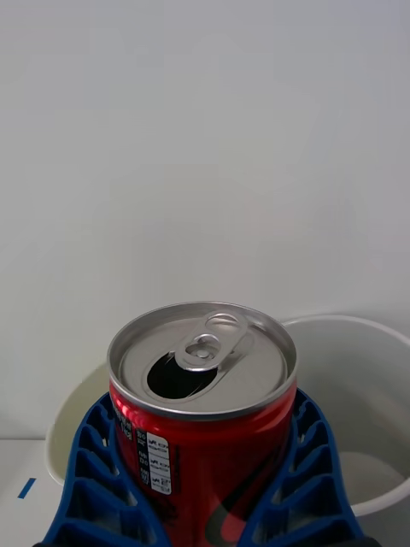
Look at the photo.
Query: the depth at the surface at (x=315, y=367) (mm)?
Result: About 397 mm from the camera.
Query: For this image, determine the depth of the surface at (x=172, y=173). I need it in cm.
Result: 35.0 cm from the camera.
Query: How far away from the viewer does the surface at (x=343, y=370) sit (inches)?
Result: Around 14.9 in.
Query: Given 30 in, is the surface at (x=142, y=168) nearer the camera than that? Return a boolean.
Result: true
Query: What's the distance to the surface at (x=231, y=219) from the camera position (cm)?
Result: I'd estimate 35.4 cm.
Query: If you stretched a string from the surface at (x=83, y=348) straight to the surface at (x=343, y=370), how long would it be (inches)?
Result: Close to 14.1 in.
